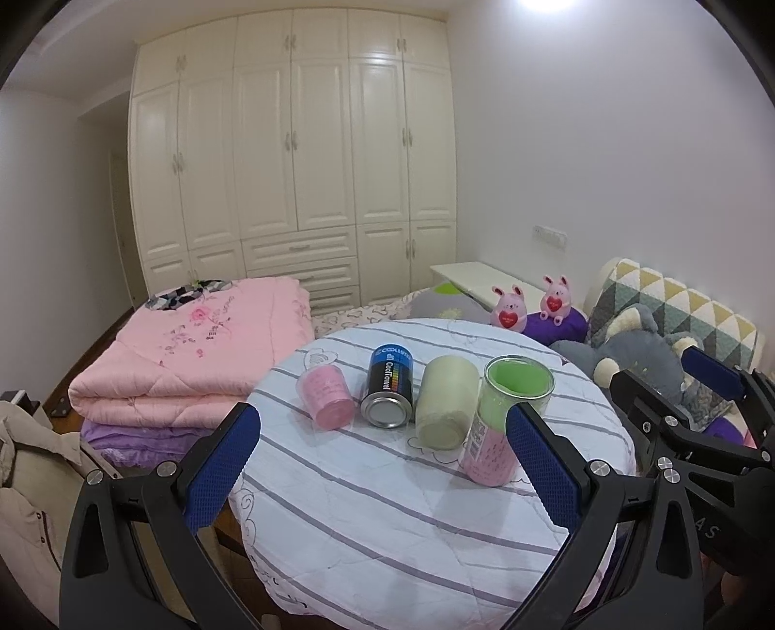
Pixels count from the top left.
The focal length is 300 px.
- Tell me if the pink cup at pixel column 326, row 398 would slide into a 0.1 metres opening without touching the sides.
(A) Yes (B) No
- A
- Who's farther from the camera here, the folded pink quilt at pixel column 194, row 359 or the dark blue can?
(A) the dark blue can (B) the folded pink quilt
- B
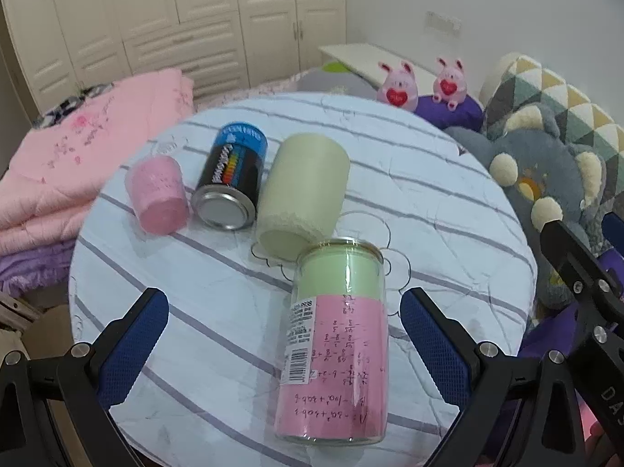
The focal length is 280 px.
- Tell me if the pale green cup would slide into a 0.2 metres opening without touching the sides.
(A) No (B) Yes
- B
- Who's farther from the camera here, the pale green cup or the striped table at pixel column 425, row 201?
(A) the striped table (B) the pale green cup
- A
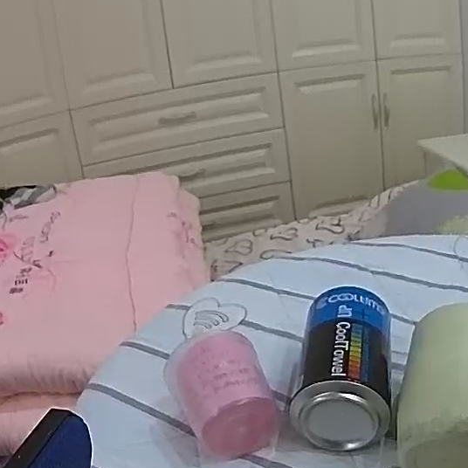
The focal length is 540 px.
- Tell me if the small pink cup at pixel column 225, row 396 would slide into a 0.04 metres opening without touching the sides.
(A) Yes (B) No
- B
